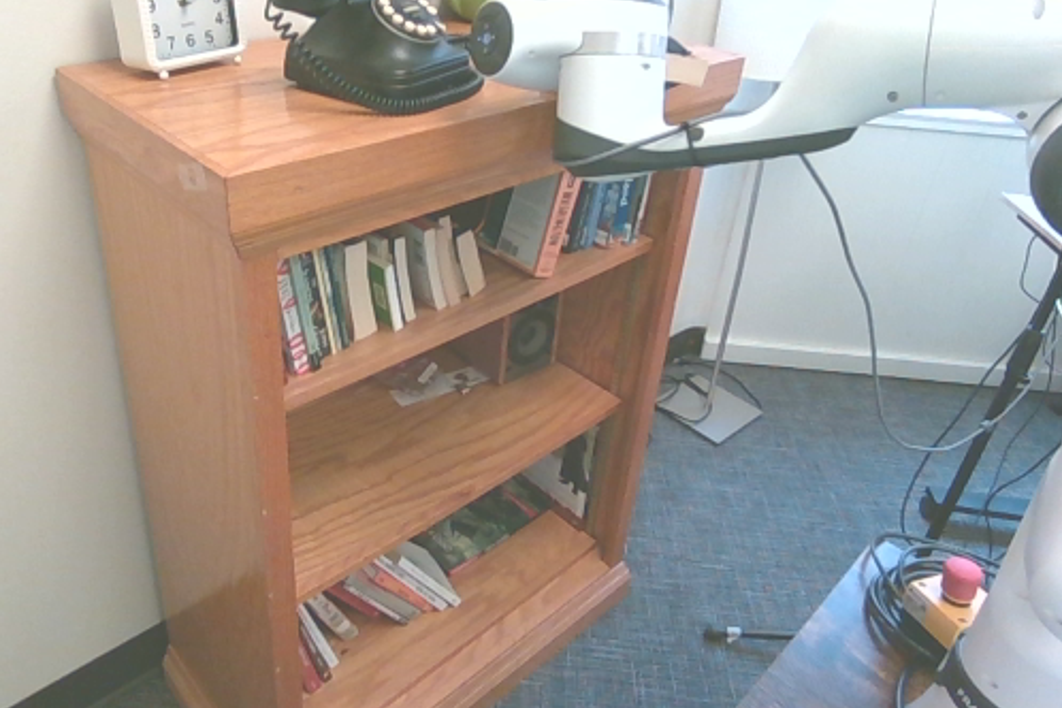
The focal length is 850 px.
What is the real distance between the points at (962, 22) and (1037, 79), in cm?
6.4
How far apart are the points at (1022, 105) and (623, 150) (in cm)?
29.3
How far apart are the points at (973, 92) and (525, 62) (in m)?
0.354
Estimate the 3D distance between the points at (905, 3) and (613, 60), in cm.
22.5
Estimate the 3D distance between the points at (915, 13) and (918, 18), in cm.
0.4
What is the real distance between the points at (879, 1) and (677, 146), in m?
0.185
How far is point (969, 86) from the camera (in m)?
0.612
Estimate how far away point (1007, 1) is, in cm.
58.3
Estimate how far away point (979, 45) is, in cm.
59.3
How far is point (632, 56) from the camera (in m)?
0.746
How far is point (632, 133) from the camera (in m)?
0.755
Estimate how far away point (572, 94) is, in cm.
77.2
